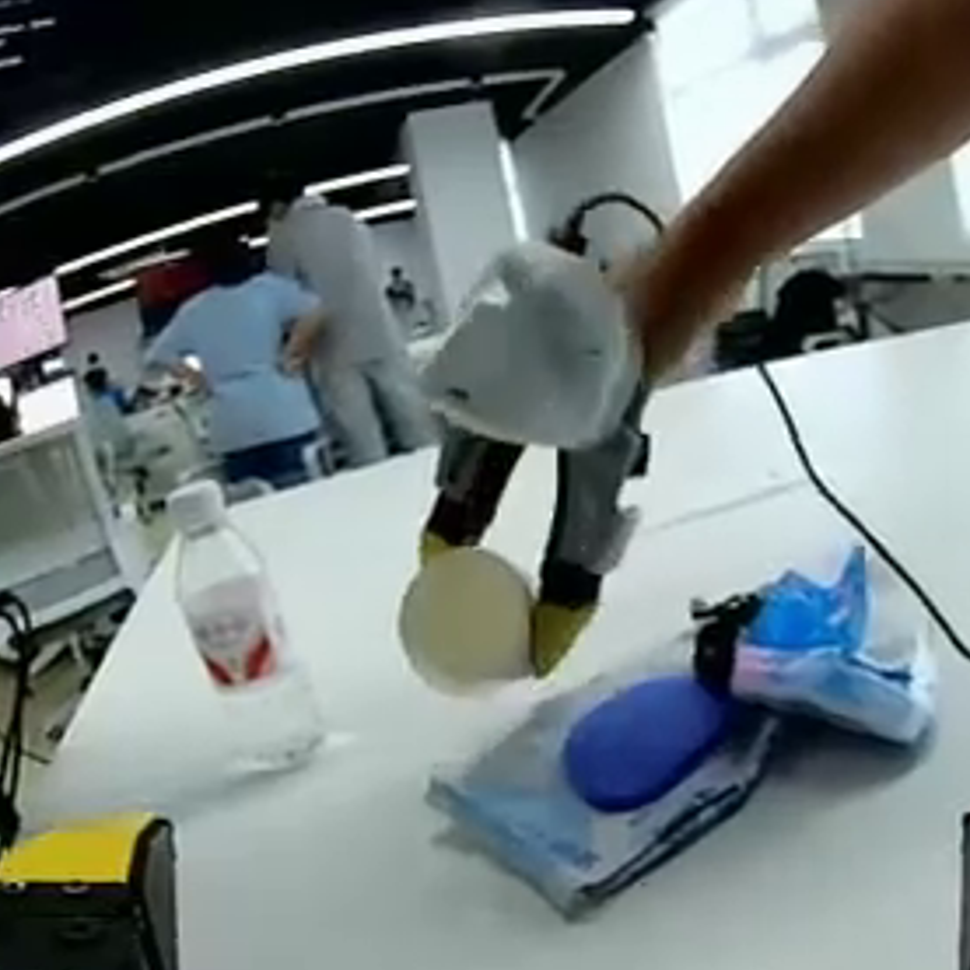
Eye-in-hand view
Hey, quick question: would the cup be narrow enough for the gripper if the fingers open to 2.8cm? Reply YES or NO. NO
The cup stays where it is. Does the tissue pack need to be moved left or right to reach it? left
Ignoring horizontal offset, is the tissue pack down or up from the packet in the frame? up
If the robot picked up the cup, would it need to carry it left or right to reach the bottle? left
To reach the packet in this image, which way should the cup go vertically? down
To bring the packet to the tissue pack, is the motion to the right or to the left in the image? right
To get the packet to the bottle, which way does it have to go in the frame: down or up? up
